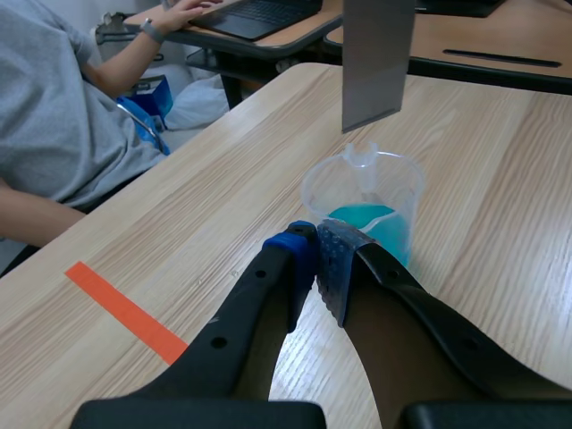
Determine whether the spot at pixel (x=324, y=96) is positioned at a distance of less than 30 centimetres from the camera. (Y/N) N.
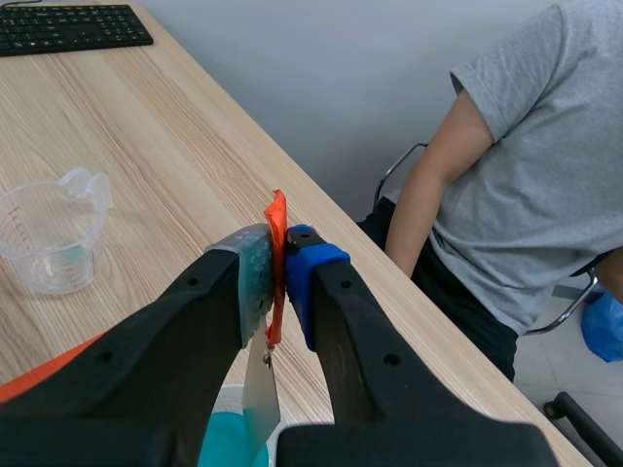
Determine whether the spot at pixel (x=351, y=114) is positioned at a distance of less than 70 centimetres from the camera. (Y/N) N.
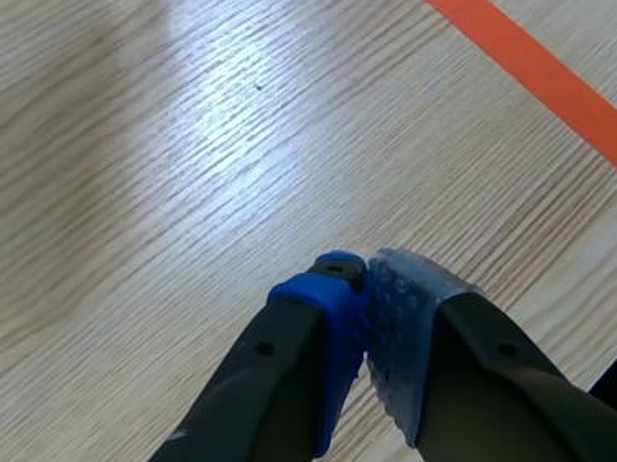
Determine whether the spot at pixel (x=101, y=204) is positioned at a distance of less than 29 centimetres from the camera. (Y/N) Y.
